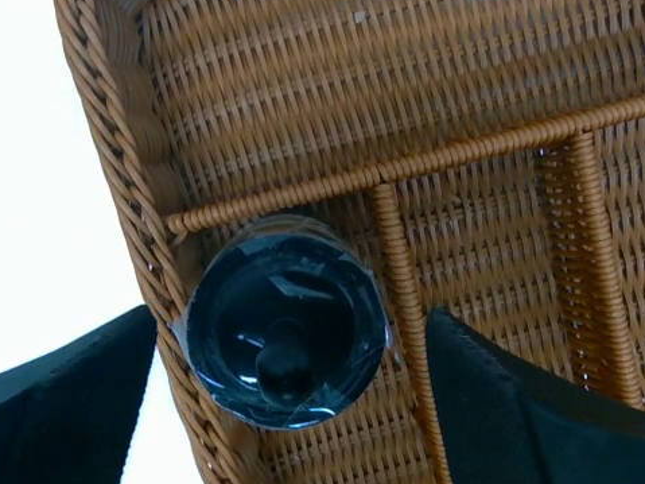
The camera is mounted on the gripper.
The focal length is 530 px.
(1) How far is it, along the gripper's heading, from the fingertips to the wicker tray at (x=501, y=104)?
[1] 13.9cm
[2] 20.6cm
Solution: [1] 13.9cm
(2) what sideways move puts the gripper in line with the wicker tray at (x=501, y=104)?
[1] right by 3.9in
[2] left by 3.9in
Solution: [1] right by 3.9in
